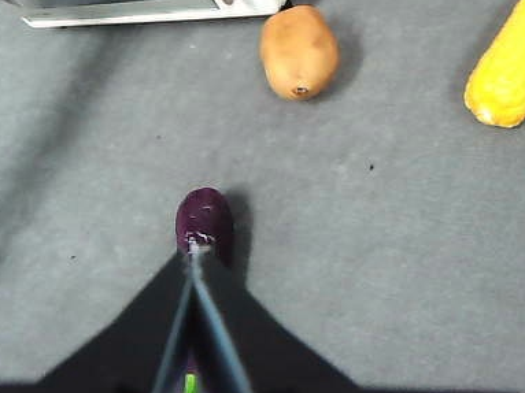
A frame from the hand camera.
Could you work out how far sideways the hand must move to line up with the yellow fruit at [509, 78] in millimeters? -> right: 203
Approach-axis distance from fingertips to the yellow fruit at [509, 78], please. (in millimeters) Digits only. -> 277
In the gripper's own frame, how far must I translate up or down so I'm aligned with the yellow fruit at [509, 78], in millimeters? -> down: 34
